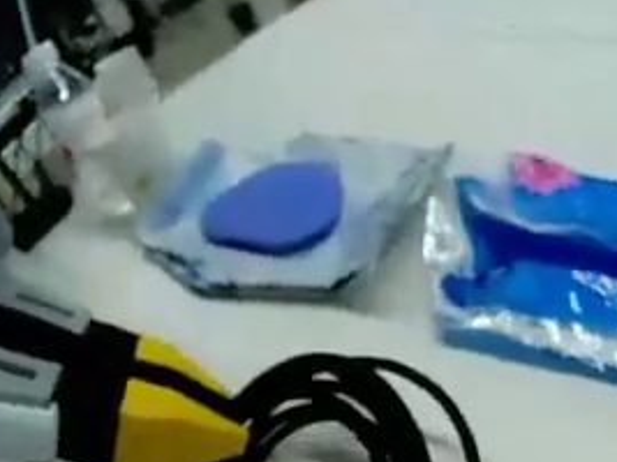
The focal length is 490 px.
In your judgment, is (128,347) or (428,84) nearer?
(128,347)

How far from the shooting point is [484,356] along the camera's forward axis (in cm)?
17.0

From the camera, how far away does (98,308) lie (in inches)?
13.10

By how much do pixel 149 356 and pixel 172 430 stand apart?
0.136 ft

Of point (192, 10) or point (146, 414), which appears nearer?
point (146, 414)

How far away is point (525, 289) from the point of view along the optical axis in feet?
0.56

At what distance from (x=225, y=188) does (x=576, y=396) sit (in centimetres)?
26.8

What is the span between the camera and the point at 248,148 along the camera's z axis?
1.243 ft

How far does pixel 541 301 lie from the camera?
166 millimetres

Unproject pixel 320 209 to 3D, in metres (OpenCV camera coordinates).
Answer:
(0.006, -0.012, 0.273)

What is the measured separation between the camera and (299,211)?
280 mm

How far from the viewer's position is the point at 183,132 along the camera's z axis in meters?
0.54

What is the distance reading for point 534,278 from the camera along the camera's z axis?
173 millimetres

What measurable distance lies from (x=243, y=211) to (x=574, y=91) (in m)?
0.23

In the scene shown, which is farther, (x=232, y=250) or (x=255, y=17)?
(x=255, y=17)

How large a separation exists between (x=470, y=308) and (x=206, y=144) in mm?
266

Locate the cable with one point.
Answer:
[340, 446]

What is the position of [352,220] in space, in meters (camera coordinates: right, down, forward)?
(0.023, -0.005, 0.253)
